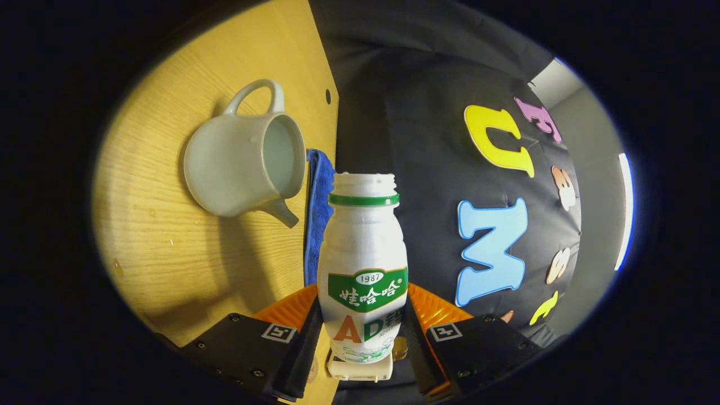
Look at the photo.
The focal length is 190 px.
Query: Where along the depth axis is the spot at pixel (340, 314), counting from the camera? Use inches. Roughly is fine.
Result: 3 inches
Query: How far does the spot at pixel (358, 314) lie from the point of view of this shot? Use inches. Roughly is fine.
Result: 3 inches
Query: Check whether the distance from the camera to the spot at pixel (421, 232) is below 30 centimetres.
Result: no
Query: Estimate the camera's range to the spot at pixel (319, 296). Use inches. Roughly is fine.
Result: 4 inches
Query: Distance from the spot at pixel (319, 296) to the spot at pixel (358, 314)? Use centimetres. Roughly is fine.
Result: 3 centimetres
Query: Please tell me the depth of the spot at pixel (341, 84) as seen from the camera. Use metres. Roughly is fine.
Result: 0.46 metres
